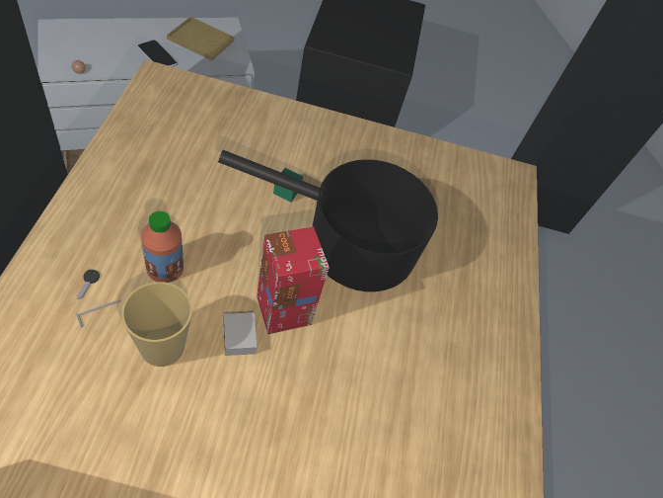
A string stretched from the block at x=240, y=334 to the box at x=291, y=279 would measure 14.8 cm.
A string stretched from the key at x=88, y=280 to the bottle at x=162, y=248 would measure 14.7 cm.
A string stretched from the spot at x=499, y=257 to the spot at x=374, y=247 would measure 24.0 cm.
